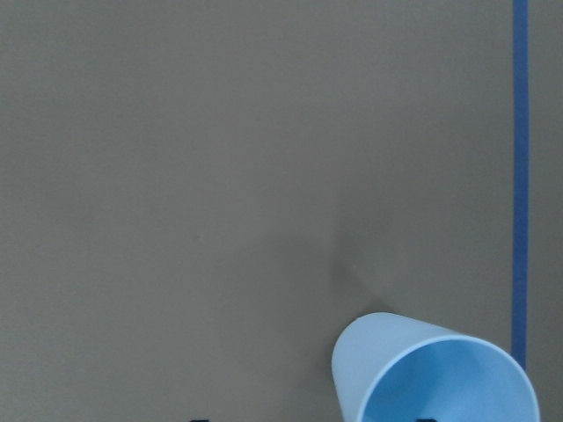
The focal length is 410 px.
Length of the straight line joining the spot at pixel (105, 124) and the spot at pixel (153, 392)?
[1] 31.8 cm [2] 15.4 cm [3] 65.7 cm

[2] 15.4 cm

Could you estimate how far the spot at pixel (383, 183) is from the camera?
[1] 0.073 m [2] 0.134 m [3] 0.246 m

[3] 0.246 m

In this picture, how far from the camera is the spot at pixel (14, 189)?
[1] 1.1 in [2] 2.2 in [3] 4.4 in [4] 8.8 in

[4] 8.8 in

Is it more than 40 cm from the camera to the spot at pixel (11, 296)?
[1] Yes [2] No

[2] No

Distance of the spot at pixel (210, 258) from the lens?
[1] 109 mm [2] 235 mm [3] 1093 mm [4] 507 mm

[2] 235 mm

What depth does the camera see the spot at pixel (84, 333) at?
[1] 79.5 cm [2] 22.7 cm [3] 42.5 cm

[2] 22.7 cm

